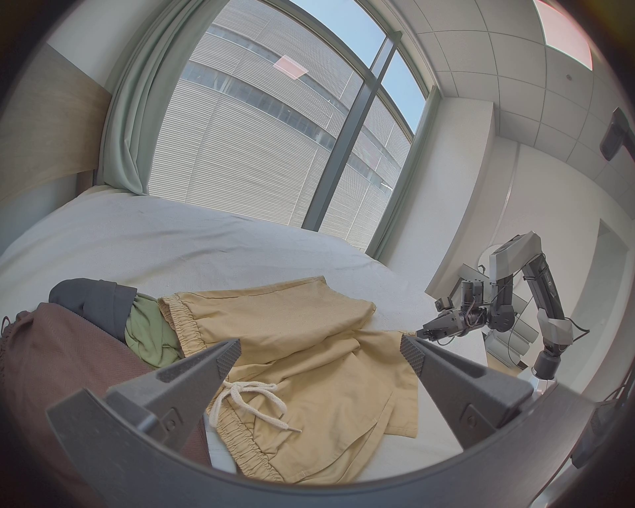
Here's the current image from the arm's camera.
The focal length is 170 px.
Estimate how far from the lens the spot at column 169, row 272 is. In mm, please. 300 mm
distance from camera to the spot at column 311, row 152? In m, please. 1.291 m
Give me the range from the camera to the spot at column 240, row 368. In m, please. 0.176 m
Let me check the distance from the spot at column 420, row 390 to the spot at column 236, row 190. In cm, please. 133.8 cm
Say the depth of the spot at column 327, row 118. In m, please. 1.216 m
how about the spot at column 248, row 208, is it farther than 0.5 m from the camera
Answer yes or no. Yes
